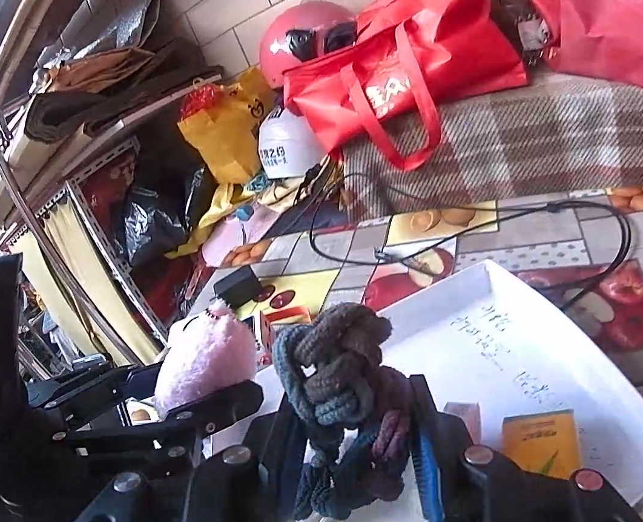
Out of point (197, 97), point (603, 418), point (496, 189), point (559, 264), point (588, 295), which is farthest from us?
point (197, 97)

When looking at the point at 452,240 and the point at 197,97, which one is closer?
the point at 452,240

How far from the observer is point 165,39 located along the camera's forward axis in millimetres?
917

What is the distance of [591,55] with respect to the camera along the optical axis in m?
0.38

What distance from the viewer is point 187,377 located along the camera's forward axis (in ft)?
0.56

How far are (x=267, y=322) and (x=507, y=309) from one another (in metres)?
0.27

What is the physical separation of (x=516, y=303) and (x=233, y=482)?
30.2cm

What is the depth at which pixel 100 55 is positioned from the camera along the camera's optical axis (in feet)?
2.31

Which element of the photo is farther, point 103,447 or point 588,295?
point 588,295

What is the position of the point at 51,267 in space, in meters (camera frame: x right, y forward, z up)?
(-1.113, 1.241, -0.003)

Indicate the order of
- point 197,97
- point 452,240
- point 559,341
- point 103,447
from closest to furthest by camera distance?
point 103,447
point 559,341
point 452,240
point 197,97

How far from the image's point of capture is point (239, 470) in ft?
0.24

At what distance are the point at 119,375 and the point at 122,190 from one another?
1.04 m

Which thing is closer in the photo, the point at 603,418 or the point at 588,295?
the point at 603,418

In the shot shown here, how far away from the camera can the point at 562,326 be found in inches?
9.27

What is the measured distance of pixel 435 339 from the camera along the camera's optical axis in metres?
0.33

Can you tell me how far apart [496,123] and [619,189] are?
0.713 ft

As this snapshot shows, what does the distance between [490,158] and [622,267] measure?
314 millimetres

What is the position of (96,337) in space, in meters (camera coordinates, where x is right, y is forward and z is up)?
(-0.998, 1.404, -0.314)

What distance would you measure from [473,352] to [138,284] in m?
1.05

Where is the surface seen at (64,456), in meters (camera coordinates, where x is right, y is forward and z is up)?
(-0.105, 0.107, -0.074)

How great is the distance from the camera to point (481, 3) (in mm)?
467

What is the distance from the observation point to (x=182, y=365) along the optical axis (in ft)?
0.57
